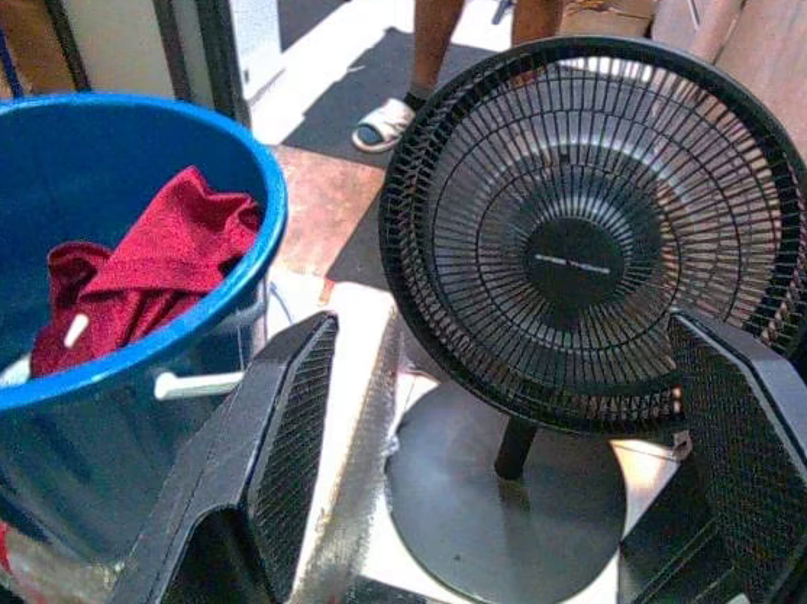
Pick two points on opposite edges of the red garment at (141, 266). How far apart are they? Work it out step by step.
True span: about 17.4 cm
Endpoints: (50, 322), (251, 200)
Span in the image = sqrt((251 - 50)^2 + (322 - 200)^2) = 235 px
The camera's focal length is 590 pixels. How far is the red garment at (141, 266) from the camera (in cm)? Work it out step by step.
Depth = focal length * true span / span in the image = 590 * 17.4 / 235 = 43.7 cm
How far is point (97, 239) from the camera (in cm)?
56.7
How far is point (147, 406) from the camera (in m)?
0.343
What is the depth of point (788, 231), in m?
0.410
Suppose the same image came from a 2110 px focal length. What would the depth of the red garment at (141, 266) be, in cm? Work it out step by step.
Depth = focal length * true span / span in the image = 2110 * 17.4 / 235 = 156.2 cm
